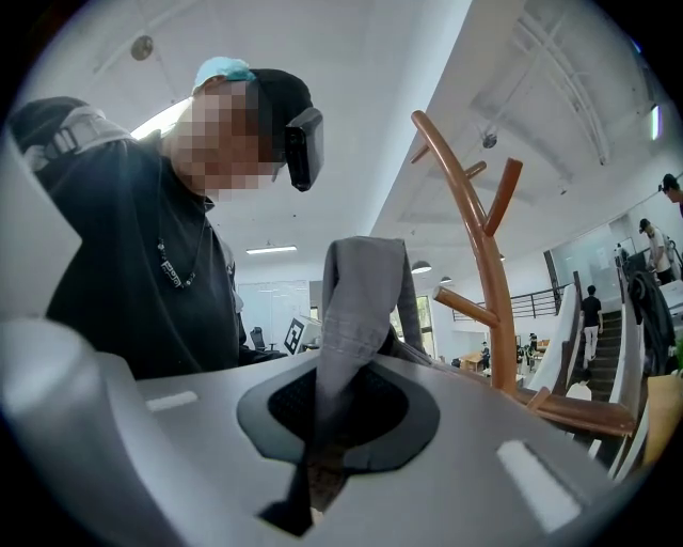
the spot at (297, 286) depth value:
176.7 inches
the spot at (295, 362) camera distance:
3.2 inches
lens-to-spot at (350, 251) distance:
3.5 inches
the spot at (344, 309) z-depth:
3.2 inches
3D distance between the spot at (337, 349) and the spot at (344, 309):
0.8 inches
the spot at (345, 362) camera depth:
3.0 inches
distance from camera to the spot at (337, 349):
3.1 inches
3D dist the spot at (340, 302) to the spot at (350, 251):
1.1 inches
